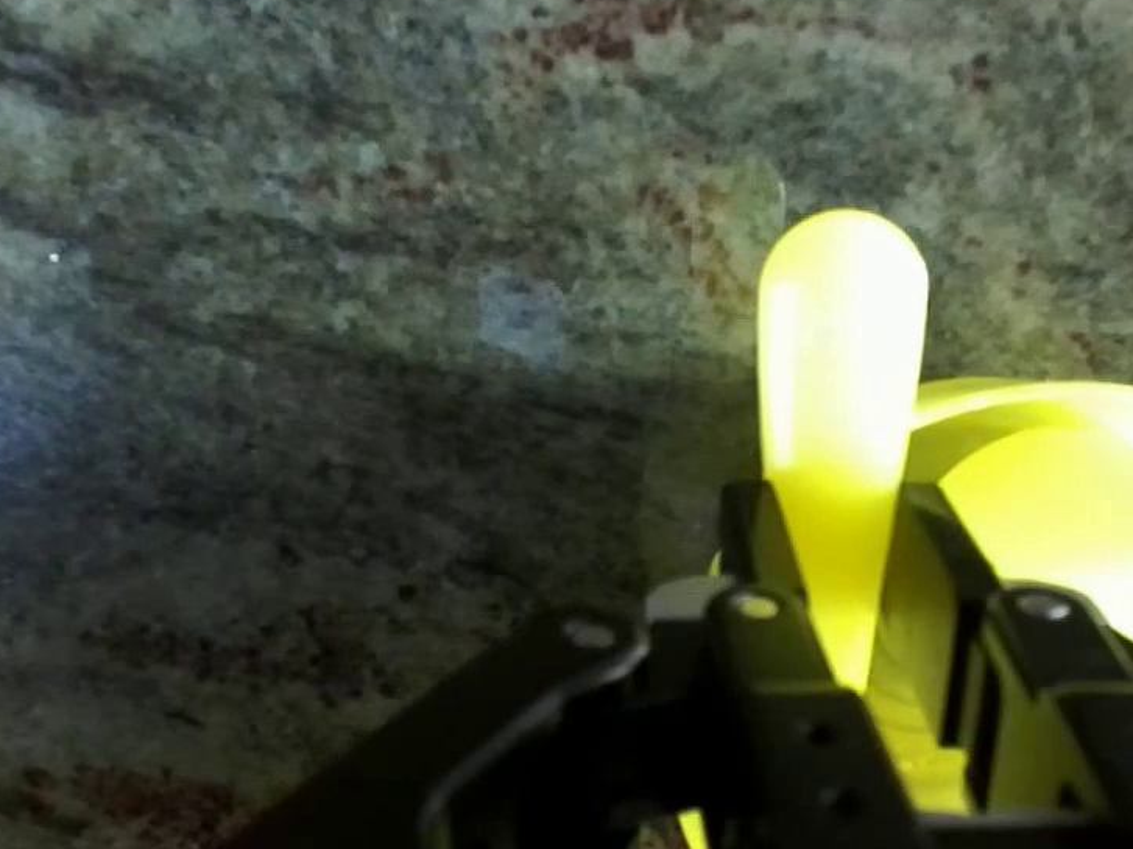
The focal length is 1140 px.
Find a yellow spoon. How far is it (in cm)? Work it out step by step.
Position in the image: (843, 284)
Edges: (762, 440), (904, 455)
Apparent size = √((904 - 762)² + (455 - 440)²) = 143 px
Actual size ≈ 2.0 cm
Distance from the camera = focal length × actual size / apparent size = 1140 × 2.0 / 143 = 15.9 cm
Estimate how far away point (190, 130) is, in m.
0.200
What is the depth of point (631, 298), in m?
0.212
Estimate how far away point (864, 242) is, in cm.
15.7
